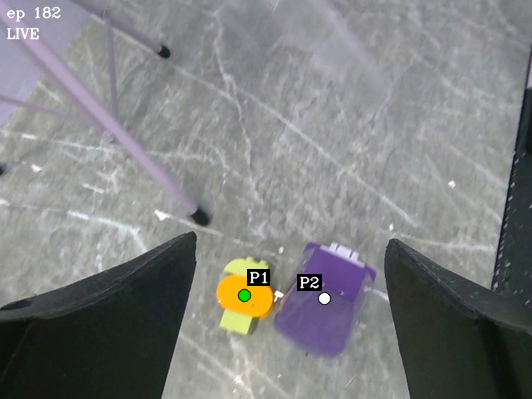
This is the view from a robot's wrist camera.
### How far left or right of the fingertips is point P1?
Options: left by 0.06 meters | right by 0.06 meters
left by 0.06 meters

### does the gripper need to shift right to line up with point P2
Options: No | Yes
Yes

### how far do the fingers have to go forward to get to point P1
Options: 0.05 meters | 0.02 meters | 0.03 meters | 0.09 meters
0.09 meters

